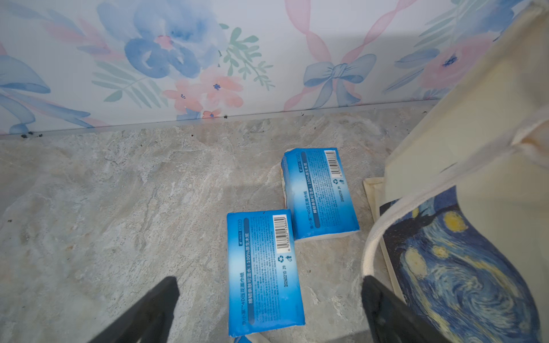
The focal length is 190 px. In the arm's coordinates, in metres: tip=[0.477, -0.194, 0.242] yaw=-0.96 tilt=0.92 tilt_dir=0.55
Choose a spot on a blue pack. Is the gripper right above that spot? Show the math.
Blue pack: at (266, 303)
Spot straight below the gripper: (260, 277)
Error right in the picture ≈ 0.008 m
Error up in the picture ≈ -0.025 m
Picture right, in the arm's axes = (cos(yaw), sin(yaw)) = (cos(-0.96), sin(-0.96)) = (0.574, -0.819)
Picture up, in the arm's axes = (-sin(yaw), cos(yaw)) = (0.819, 0.574)
Move = error right × picture right + error up × picture up = 0.008 × (0.574, -0.819) + (-0.025) × (0.819, 0.574) = (-0.016, -0.021) m
Goal = tip + move = (0.477, -0.194) + (-0.016, -0.021) = (0.461, -0.215) m
Distance to move = √((-0.016)² + (-0.021)²) = 0.026 m
Lined up (within 0.02 m)? 0.026 ≥ 0.02, so no
